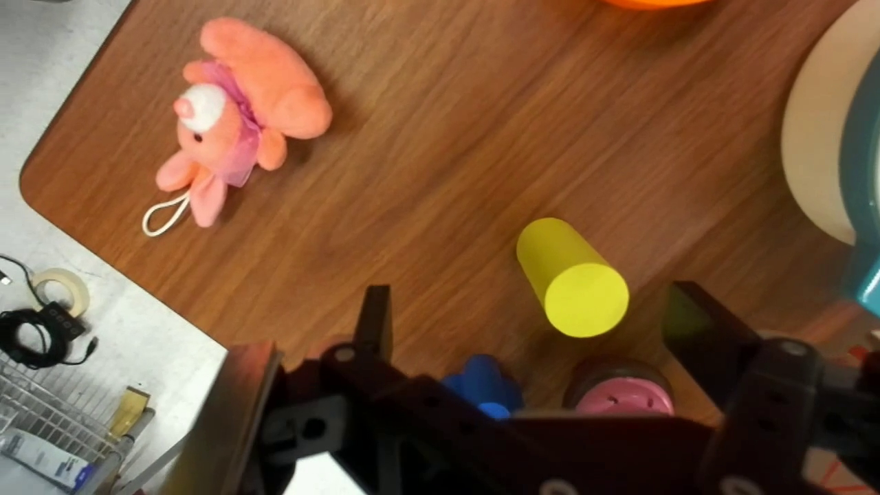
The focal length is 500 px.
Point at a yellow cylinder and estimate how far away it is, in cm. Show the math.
Position in the image: (581, 291)
Edges: (541, 305), (595, 251)
Span in the image = √((595 − 541)² + (305 − 251)²) = 76 px
True span ≈ 2.8 cm
Depth = focal length × true span ÷ span in the image = 500 × 2.8 ÷ 76 = 18.4 cm
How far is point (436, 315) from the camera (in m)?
0.253
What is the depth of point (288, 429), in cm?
10.9
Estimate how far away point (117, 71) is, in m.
0.214
